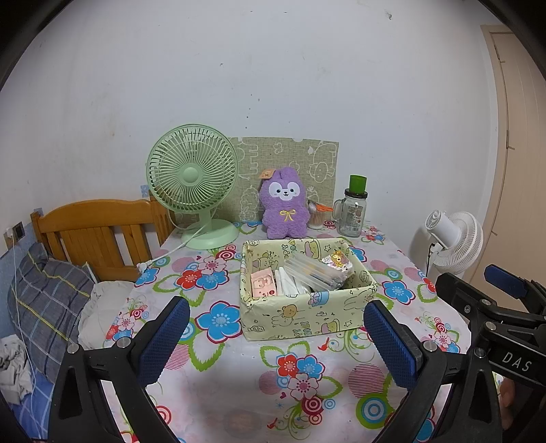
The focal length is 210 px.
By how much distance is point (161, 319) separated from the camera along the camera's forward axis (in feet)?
0.270

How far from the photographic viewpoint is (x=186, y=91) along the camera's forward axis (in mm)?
498

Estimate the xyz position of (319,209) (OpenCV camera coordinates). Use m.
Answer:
(0.132, -0.084, 0.607)

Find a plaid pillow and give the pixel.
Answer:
(41, 300)

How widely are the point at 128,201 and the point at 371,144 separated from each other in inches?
34.81

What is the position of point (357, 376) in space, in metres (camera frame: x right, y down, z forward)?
(0.117, 0.197, 0.235)

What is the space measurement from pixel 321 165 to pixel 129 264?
2.825ft

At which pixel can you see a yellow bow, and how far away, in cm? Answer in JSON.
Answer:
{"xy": [288, 213], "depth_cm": 58.3}

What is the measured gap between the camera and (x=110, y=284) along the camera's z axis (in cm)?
51.7

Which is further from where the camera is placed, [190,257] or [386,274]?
[190,257]

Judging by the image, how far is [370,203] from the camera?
2.410 feet

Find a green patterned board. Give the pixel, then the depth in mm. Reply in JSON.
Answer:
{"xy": [290, 153], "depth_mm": 632}

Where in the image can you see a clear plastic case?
(312, 273)

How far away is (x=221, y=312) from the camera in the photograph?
349mm

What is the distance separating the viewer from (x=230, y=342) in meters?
0.293

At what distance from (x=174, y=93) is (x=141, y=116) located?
13.6 centimetres

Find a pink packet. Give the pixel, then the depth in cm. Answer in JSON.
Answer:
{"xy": [263, 285], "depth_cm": 34.4}

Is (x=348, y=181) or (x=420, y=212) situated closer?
(x=348, y=181)

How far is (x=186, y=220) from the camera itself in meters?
0.692

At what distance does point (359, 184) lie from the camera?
1.840 feet

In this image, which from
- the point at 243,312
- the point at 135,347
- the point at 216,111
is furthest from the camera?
the point at 216,111

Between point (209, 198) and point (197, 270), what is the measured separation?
0.556 ft

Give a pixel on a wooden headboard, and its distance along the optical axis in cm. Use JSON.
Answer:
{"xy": [99, 232], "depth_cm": 63.2}
